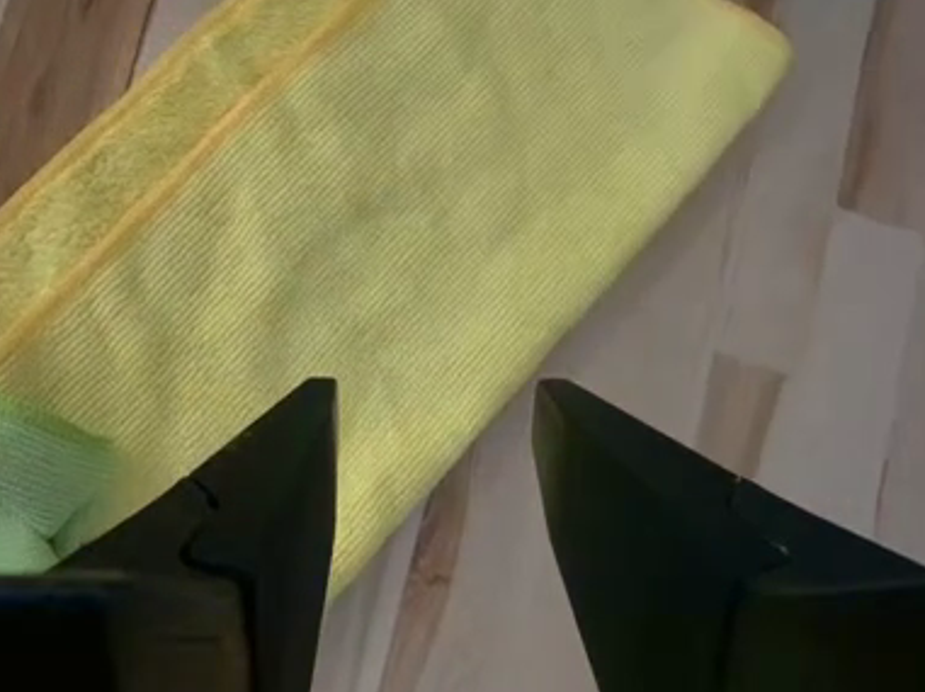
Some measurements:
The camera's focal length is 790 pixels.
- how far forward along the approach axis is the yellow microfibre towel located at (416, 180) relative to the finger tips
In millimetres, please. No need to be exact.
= 171
